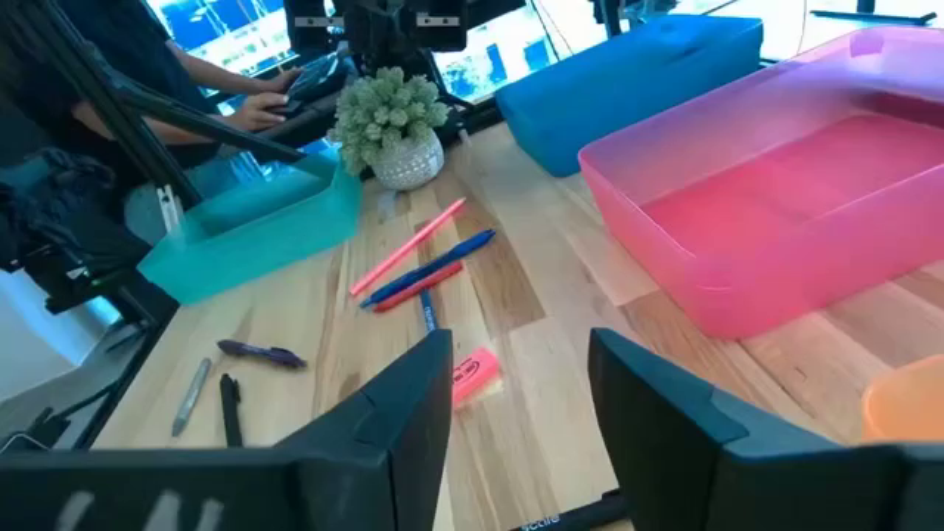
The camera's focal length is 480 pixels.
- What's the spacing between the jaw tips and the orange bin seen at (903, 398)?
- 5.3 inches
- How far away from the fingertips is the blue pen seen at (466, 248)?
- 13.2 inches
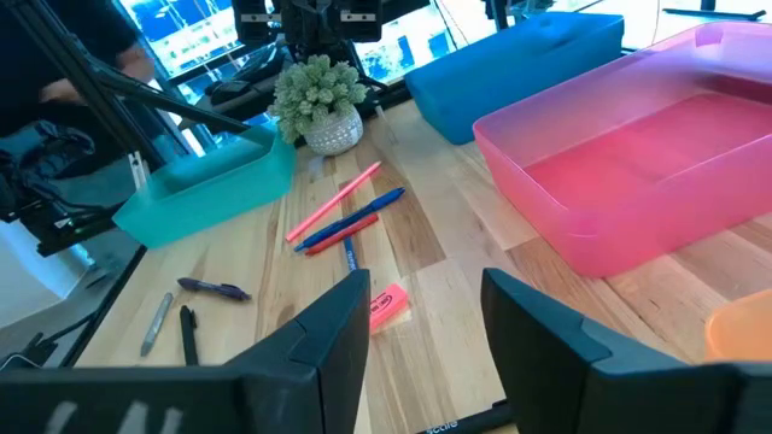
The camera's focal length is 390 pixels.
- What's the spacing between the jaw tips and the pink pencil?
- 16.3 inches
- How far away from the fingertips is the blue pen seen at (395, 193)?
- 13.5 inches
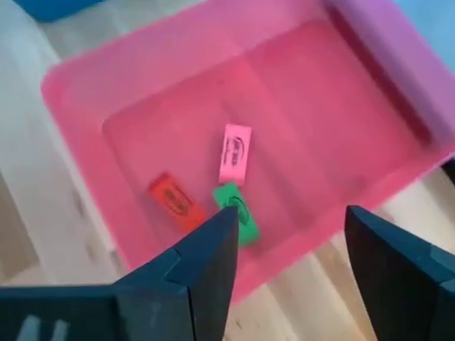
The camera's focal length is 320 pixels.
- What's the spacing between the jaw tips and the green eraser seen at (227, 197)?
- 5.8 inches
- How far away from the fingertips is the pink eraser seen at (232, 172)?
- 6.0 inches
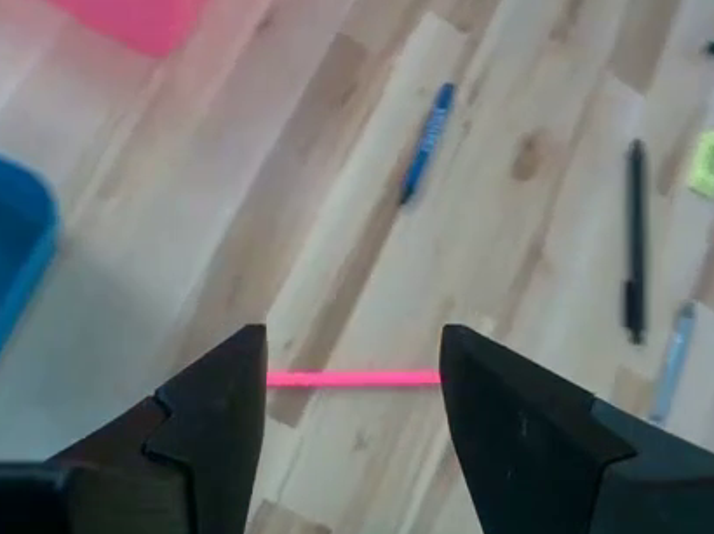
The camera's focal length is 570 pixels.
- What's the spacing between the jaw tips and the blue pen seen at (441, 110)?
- 11.5 inches
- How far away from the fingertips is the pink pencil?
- 8.5 inches
